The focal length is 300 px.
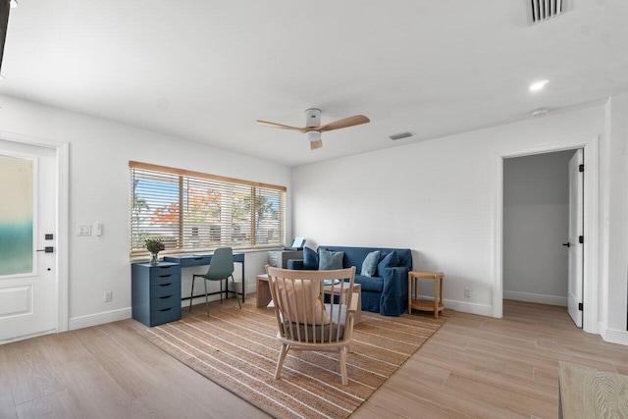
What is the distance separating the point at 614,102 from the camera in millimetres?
3145

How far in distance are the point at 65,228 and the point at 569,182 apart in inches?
258

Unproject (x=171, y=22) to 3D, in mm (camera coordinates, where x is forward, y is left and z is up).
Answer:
(2012, 970, 1273)

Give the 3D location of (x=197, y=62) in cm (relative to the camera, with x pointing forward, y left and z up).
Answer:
(250, 98, 124)

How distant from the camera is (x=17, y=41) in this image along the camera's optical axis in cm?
219

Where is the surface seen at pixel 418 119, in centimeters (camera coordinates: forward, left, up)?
(379, -134, 116)

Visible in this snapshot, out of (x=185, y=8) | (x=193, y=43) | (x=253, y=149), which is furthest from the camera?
(x=253, y=149)

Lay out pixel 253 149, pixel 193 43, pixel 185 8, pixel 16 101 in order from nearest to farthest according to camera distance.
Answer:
pixel 185 8 → pixel 193 43 → pixel 16 101 → pixel 253 149

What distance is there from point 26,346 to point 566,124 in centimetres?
647

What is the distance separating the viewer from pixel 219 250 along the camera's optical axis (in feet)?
13.9

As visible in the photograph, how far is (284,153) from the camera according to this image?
5.43m

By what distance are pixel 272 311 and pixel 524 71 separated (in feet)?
13.1

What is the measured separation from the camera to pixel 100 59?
2.44 meters

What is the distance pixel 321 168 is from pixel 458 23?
4.17 meters

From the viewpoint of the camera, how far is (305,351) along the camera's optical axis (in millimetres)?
2904

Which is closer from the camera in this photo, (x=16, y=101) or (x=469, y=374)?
(x=469, y=374)

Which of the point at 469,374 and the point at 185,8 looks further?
the point at 469,374

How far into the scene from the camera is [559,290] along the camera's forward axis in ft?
15.1

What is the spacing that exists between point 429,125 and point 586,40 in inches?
73.7

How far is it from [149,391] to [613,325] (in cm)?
447

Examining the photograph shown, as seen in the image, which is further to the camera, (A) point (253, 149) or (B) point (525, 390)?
(A) point (253, 149)

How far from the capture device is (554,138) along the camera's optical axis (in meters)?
3.65

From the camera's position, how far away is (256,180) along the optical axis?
584 cm
